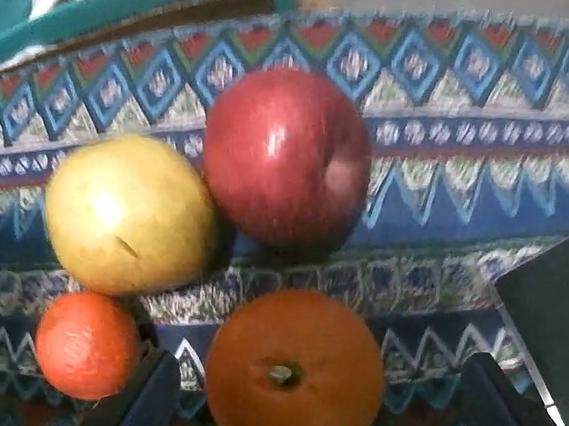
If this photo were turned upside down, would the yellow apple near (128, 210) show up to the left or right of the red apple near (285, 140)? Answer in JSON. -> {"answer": "right"}
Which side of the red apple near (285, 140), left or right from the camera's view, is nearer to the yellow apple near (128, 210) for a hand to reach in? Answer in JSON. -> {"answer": "left"}
